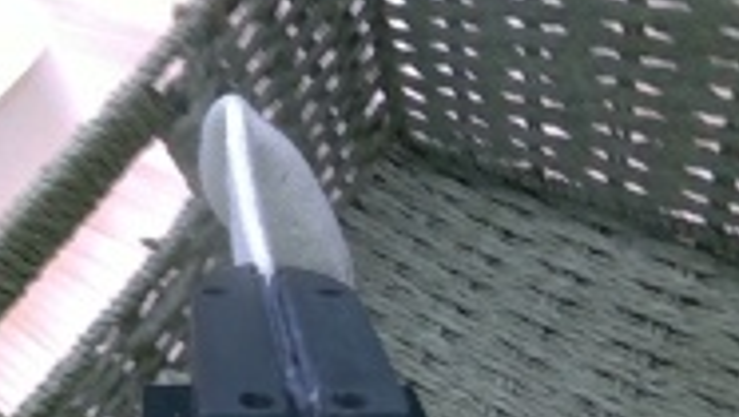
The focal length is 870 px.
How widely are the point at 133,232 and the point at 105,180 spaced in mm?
132

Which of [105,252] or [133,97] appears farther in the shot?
[105,252]

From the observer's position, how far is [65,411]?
218 mm

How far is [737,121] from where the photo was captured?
0.242 m

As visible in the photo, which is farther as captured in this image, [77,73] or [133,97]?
[77,73]

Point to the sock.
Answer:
(256,188)

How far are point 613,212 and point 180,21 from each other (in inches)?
5.90

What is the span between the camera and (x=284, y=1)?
0.241 meters

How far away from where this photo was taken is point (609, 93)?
257 millimetres

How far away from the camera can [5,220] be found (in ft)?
0.605

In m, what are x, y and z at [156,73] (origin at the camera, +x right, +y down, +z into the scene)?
(-0.052, -0.033, 0.207)

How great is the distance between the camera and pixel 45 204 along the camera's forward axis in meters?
0.189

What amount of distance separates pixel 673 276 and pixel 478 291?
0.054 meters

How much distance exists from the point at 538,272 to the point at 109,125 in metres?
0.143

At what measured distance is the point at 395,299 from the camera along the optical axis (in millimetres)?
284

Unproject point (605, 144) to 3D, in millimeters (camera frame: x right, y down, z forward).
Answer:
(67, -18, 274)

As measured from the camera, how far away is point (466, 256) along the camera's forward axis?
28.8 cm

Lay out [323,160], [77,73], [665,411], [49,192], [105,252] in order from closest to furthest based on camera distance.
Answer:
[49,192]
[665,411]
[323,160]
[105,252]
[77,73]
